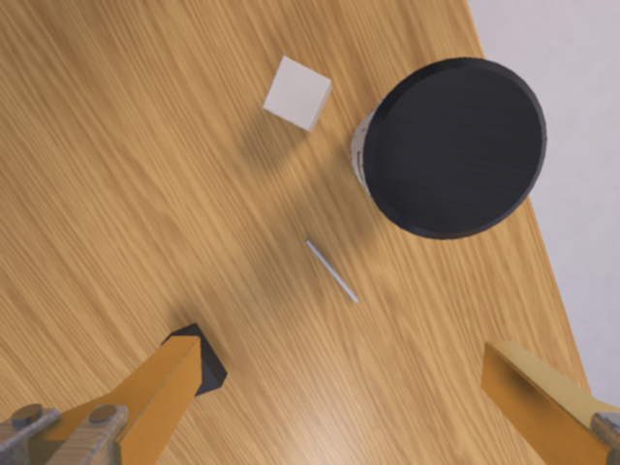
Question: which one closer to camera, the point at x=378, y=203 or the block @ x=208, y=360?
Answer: the point at x=378, y=203

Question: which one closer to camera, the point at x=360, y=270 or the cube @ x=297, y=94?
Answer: the cube @ x=297, y=94

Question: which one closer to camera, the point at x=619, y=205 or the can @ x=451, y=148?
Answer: the can @ x=451, y=148

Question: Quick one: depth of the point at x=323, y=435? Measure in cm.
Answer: 30.5 cm

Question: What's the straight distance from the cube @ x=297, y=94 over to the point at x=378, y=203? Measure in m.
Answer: 0.109 m

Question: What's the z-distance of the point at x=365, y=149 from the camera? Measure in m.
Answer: 0.116 m

